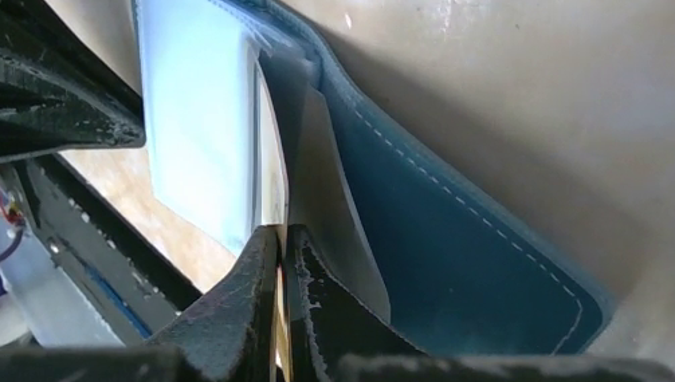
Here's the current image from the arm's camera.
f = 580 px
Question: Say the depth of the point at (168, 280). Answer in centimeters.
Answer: 31 centimeters

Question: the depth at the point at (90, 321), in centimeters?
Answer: 49 centimeters

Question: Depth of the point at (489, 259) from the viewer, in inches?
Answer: 5 inches

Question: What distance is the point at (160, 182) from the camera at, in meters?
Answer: 0.21 meters

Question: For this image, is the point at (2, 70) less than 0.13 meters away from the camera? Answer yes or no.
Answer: no

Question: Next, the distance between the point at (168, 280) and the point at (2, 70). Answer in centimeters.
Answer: 17 centimeters

